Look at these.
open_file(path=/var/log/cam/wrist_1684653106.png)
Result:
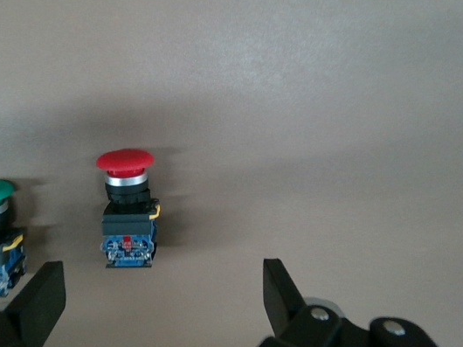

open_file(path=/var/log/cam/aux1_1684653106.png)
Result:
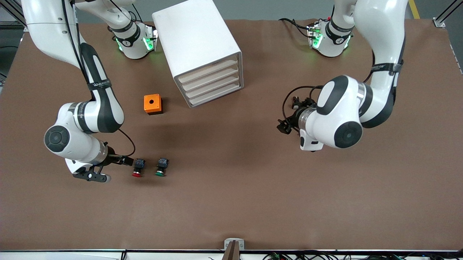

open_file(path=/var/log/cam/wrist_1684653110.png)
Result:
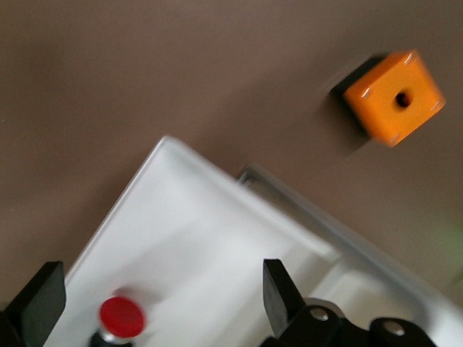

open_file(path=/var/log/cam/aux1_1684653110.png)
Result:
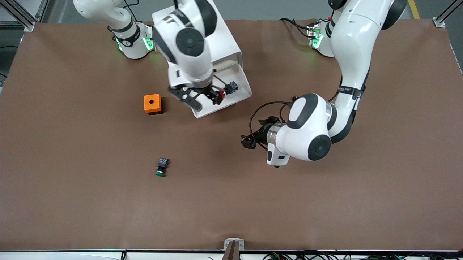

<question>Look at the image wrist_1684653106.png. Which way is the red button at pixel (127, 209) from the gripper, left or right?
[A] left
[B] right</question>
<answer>A</answer>
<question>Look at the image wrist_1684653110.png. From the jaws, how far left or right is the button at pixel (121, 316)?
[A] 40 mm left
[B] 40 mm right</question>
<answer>A</answer>
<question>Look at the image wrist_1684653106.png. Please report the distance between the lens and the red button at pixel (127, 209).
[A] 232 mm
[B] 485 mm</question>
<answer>A</answer>
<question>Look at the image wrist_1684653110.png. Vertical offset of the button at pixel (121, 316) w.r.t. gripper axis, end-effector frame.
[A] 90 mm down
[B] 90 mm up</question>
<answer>A</answer>
